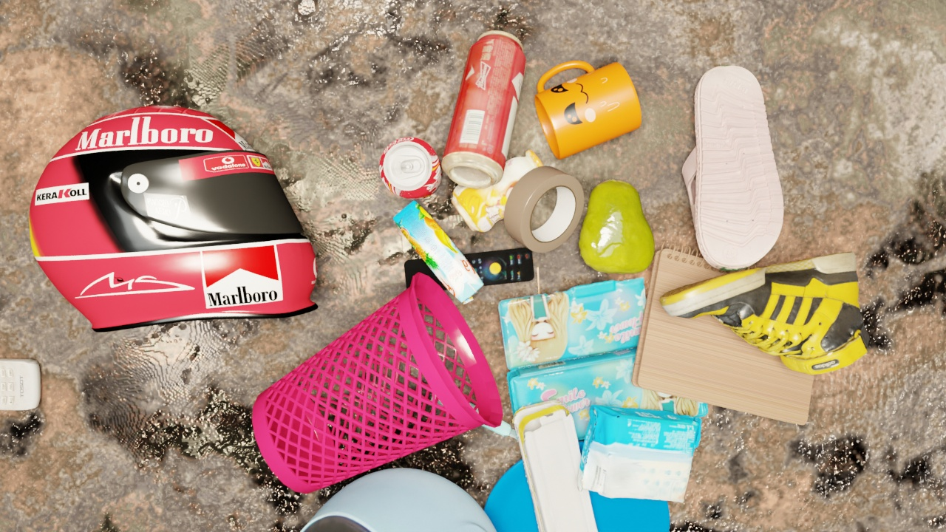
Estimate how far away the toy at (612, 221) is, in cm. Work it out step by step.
Edges: (616, 180), (616, 273)
Physical span across the line of sight: about 10.7 cm
Span in pixels = 273 - 180 = 93 px
Focal length: about 680 px
Depth = focal length * physical span / span in pixels = 680 * 10.7 / 93 = 78.2 cm
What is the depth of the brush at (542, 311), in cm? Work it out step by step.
Edges: (536, 266), (534, 345)
Physical span across the line of sight: about 9.4 cm
Span in pixels = sqrt((536 - 534)^2 + (345 - 266)^2) = 79 px
Depth = focal length * physical span / span in pixels = 680 * 9.4 / 79 = 80.9 cm
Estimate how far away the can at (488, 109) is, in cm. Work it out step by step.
Edges: (505, 32), (468, 187)
Physical span across the line of sight: about 17.4 cm
Span in pixels = sqrt((505 - 468)^2 + (187 - 32)^2) = 159 px
Depth = focal length * physical span / span in pixels = 680 * 17.4 / 159 = 74.4 cm
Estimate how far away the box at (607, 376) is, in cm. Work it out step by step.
Edges: (499, 303), (703, 406)
Physical span across the line of sight: about 26.5 cm
Span in pixels = sqrt((703 - 499)^2 + (406 - 303)^2) = 229 px
Depth = focal length * physical span / span in pixels = 680 * 26.5 / 229 = 78.7 cm
